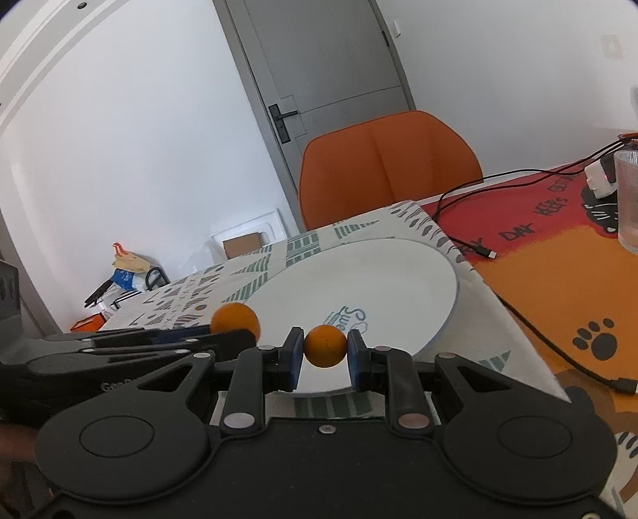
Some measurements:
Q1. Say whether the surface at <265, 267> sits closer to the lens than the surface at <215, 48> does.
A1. Yes

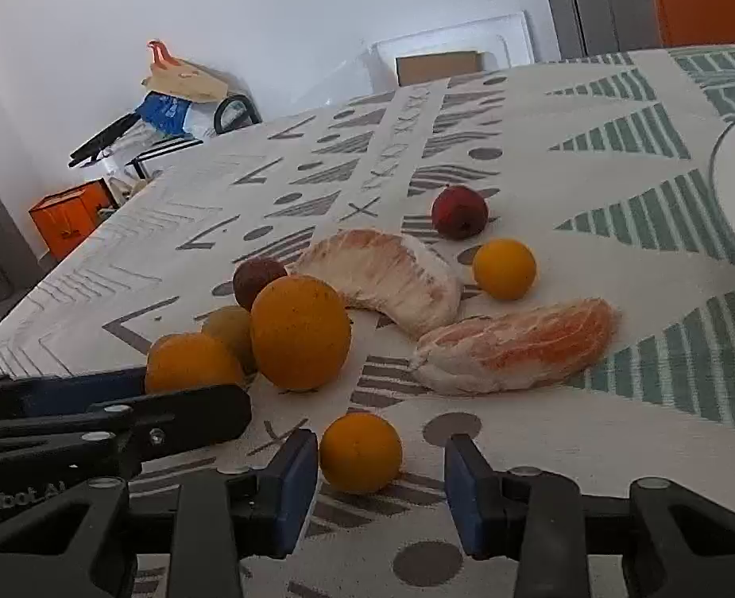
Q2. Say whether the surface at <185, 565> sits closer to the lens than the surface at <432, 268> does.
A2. Yes

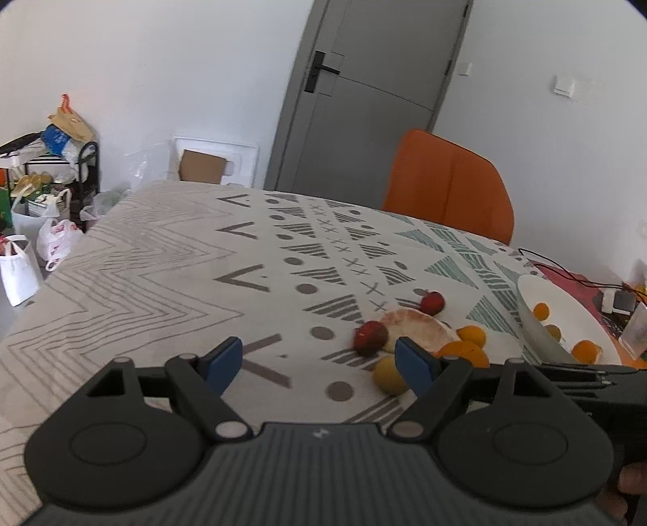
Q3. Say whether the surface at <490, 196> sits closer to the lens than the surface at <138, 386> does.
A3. No

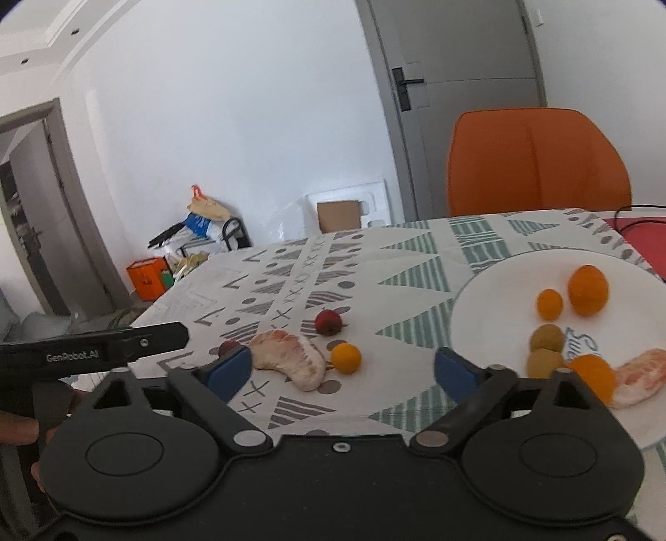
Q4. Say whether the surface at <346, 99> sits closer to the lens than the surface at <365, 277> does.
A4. No

